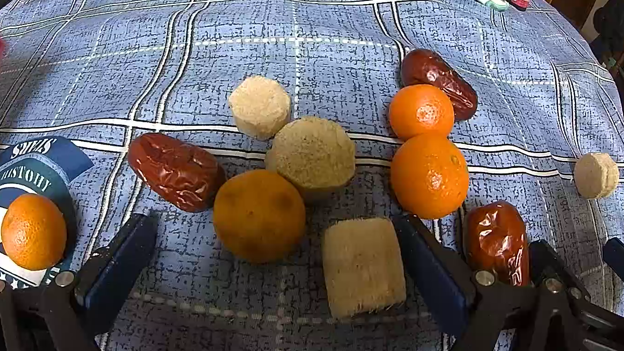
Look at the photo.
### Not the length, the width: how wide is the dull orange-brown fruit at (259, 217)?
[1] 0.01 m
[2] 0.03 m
2

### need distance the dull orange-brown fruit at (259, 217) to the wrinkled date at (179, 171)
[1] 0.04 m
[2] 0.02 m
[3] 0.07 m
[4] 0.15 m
1

